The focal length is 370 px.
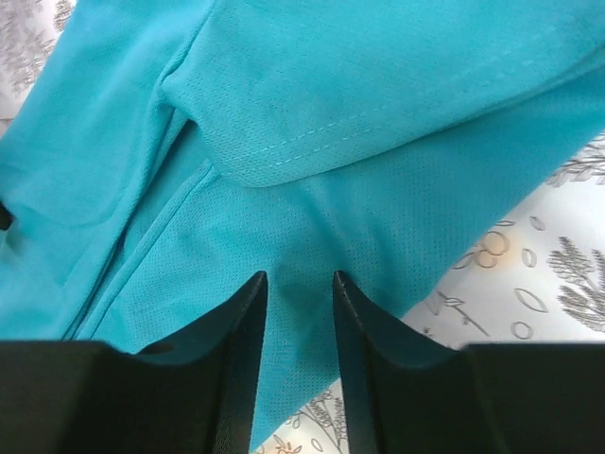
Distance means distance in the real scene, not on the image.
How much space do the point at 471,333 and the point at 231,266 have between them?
9.8 centimetres

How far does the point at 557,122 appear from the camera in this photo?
118 millimetres

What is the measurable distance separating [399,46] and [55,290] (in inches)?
8.32

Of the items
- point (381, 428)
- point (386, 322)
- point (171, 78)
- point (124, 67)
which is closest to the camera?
point (381, 428)

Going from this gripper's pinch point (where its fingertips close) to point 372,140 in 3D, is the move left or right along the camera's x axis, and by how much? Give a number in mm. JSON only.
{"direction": "right", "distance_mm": 25}

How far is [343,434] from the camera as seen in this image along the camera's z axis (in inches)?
3.67

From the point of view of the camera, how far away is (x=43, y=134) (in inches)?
7.37

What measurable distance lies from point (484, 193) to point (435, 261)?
28mm

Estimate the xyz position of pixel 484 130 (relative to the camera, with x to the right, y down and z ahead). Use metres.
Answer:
(0.061, -0.034, 0.124)

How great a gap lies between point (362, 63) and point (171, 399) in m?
0.12

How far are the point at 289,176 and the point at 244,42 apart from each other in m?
0.05

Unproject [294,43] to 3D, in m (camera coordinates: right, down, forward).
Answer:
(-0.003, -0.068, 0.133)

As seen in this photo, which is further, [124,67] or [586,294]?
[124,67]

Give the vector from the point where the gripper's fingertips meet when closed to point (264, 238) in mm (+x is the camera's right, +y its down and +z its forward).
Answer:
(-14, -16, 1)

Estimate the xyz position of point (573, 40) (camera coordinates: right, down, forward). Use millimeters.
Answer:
(79, -56, 108)

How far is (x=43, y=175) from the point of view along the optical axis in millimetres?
193

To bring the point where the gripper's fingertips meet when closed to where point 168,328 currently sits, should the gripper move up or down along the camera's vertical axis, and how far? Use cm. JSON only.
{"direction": "down", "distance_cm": 2.6}

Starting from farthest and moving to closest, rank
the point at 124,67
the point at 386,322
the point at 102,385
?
the point at 124,67 → the point at 386,322 → the point at 102,385

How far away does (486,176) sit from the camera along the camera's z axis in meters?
0.12

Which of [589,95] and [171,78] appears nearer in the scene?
[589,95]

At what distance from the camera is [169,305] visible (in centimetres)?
17.2

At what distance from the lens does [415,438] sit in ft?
0.15

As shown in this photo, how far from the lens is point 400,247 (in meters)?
0.13

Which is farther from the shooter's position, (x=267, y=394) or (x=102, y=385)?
(x=267, y=394)

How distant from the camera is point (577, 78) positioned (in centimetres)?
11.4

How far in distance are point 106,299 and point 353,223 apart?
0.13m

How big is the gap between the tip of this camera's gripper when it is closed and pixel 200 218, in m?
0.05
